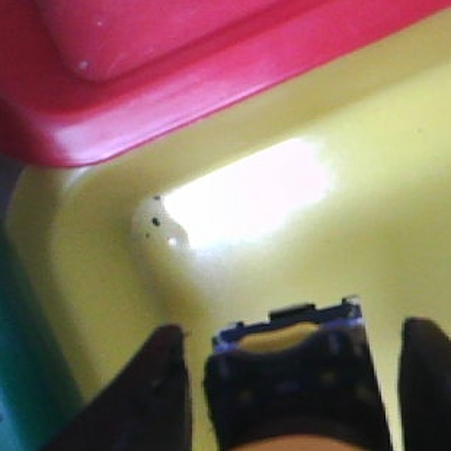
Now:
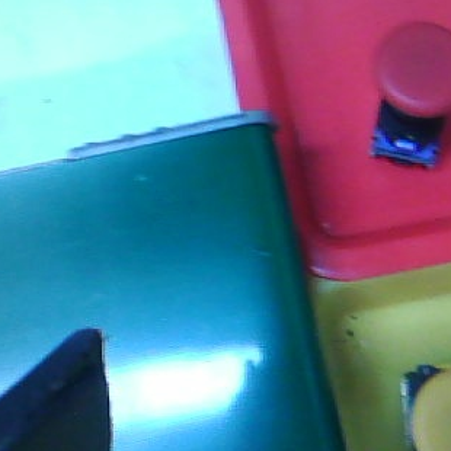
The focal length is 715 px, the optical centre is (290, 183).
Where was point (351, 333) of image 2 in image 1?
[157, 222]
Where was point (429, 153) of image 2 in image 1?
out of view
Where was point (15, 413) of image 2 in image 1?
on the gripper
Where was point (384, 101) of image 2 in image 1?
out of view
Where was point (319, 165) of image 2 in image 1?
out of view
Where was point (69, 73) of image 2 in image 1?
out of view
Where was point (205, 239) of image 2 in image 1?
out of view
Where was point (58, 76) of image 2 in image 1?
out of view
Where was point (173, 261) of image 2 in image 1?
out of view
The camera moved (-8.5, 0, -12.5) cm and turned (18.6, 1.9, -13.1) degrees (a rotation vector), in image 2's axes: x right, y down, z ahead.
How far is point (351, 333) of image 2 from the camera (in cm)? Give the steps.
Match in image 1: (157, 222)
Lens distortion: small
Without the rotation = (157, 222) rotated by (-18.6, -1.9, 13.1) degrees = (89, 429)
Shift in x = 89 - 351 = -262 px
Pixels from centre = 89 - 290 = -201 px
Depth = (focal length × move right - pixels from centre × move ahead) / shift = (715 × (-8.5) - (-201) × (-12.5)) / (-262) = (-6077.5 - 2512.5) / (-262) = -8590 / (-262) = 32.8 cm
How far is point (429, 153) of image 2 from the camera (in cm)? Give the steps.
Match in image 1: out of view, so can't triangulate
Depth by eye ≈ 32.6 cm
